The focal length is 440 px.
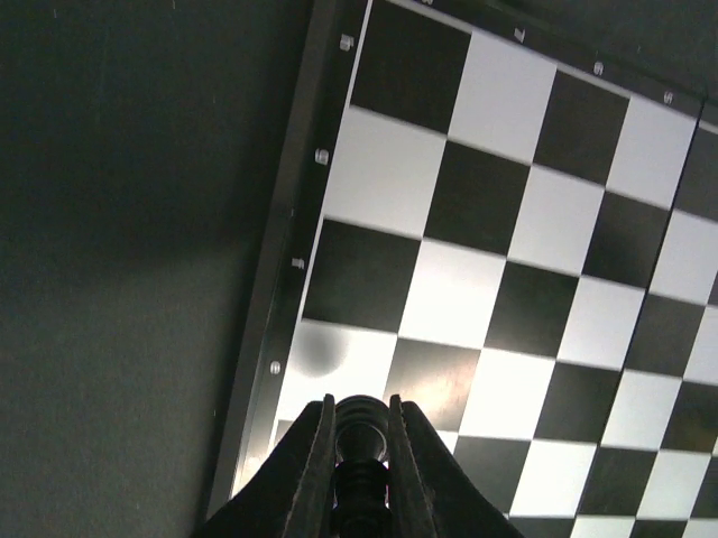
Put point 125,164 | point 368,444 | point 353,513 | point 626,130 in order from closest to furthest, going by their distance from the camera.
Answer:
point 353,513
point 368,444
point 125,164
point 626,130

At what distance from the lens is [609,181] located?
15.1 centimetres

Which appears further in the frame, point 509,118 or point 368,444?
point 509,118

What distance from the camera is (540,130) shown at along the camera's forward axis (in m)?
0.141

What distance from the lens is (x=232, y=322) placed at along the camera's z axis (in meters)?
0.141

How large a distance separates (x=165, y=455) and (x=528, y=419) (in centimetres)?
12.6

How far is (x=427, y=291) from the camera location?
0.140 metres

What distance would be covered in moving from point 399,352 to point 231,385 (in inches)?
2.20

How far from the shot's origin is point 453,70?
0.426ft

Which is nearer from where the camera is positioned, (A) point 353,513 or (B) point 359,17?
(A) point 353,513

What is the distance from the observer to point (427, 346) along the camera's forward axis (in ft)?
0.470

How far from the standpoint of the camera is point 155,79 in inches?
4.83

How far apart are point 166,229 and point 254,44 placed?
0.060 metres

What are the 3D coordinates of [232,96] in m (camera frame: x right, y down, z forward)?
(-0.038, -0.052, 0.129)

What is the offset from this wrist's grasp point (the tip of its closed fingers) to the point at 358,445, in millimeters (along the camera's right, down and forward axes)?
(-1, 8, 7)

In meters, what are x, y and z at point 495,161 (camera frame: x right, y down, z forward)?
(0.042, -0.035, 0.138)

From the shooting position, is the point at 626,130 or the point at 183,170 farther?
the point at 626,130

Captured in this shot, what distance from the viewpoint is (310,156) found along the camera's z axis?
0.123 metres

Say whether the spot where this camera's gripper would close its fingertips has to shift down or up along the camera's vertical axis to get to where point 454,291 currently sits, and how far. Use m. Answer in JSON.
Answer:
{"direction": "up", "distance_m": 0.027}

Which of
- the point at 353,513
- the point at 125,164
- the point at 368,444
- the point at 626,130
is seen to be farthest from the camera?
the point at 626,130

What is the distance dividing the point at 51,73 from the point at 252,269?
2.95 inches

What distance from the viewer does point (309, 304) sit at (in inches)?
5.13

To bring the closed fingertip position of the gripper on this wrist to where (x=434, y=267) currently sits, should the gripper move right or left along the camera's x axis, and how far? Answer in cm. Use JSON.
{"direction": "right", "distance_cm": 2.3}

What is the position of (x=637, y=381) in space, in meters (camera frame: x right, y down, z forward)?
(0.109, 0.043, 0.171)

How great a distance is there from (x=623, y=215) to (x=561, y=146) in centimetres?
3.7

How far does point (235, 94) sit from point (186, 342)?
77 millimetres

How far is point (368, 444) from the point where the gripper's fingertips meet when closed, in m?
0.012
